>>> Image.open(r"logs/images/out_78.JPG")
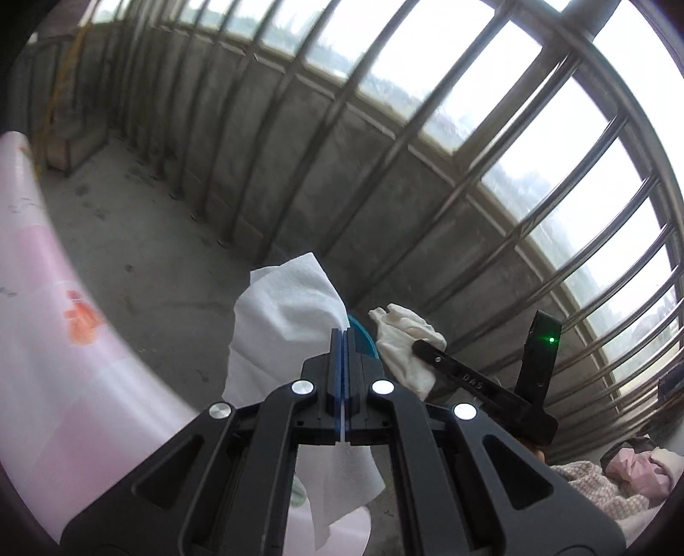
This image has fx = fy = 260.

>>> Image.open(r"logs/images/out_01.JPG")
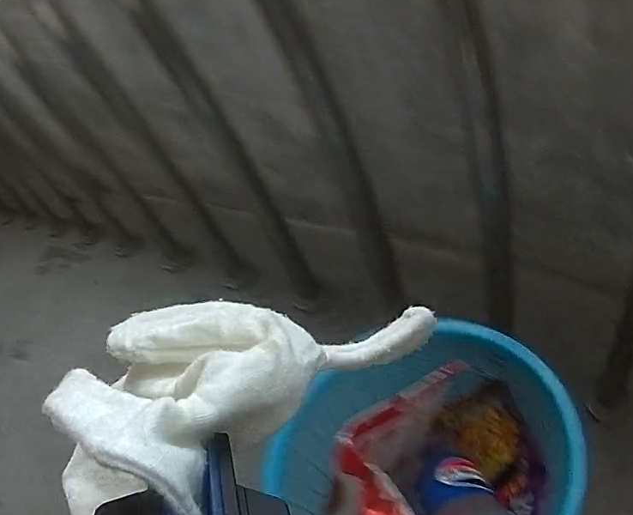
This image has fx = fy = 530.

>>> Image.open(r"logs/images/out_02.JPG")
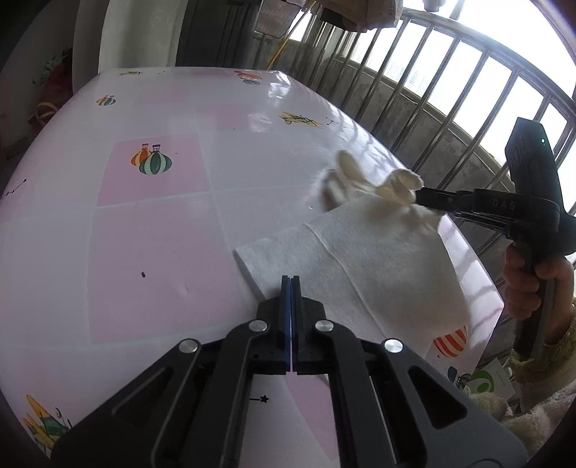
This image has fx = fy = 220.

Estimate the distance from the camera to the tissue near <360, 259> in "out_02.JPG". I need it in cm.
15.6
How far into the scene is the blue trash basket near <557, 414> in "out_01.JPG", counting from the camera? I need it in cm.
36.7
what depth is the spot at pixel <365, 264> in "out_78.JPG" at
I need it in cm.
80.5
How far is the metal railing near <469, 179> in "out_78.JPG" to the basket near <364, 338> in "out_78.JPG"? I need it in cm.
41.8
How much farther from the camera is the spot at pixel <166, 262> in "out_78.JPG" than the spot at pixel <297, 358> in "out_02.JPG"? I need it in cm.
59.1
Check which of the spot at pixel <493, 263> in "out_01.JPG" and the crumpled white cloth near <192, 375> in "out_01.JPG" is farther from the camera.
spot at pixel <493, 263> in "out_01.JPG"
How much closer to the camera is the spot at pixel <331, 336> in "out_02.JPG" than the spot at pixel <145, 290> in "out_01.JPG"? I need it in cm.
84.9
